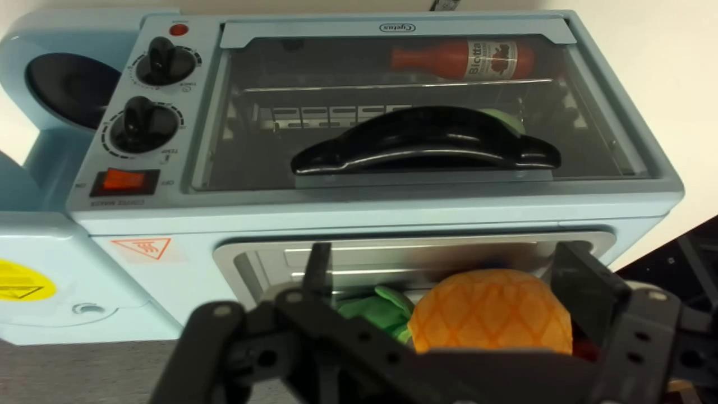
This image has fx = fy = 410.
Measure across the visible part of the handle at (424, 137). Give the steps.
Real size ≈ 3.3 cm
Edges: (424, 106), (425, 169)
Size in the image = √((425 − 424)² + (169 − 106)²) = 63 px
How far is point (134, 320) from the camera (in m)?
0.289
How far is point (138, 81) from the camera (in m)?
0.256
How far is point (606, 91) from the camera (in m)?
0.258
